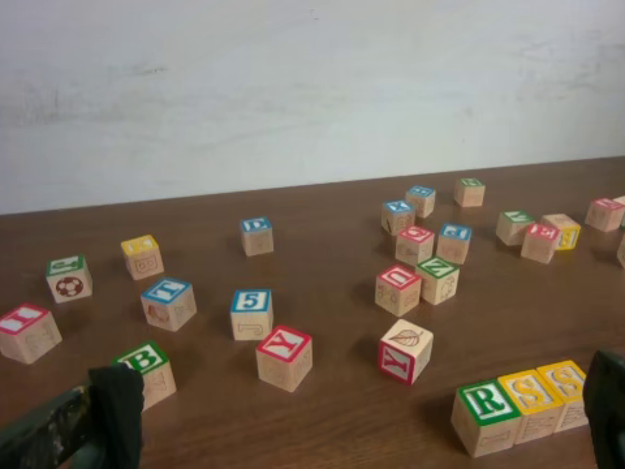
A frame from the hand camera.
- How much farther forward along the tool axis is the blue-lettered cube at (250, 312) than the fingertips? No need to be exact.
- The blue-lettered cube at (250, 312) is 0.21m ahead.
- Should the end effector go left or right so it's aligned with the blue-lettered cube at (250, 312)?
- The answer is left.
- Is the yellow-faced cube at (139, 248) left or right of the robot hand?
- left
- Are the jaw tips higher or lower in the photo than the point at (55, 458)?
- The jaw tips are higher in the photo.
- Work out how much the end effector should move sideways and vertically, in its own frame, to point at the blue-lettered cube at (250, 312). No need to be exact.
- Go 0.08m left and 0.13m down.
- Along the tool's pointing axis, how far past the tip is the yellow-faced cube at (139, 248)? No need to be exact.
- 0.30m more.
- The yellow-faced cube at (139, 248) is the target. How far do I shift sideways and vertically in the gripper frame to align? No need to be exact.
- Move the gripper 0.21m left and 0.12m down.
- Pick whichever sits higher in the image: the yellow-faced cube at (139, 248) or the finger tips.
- The yellow-faced cube at (139, 248) is higher in the image.
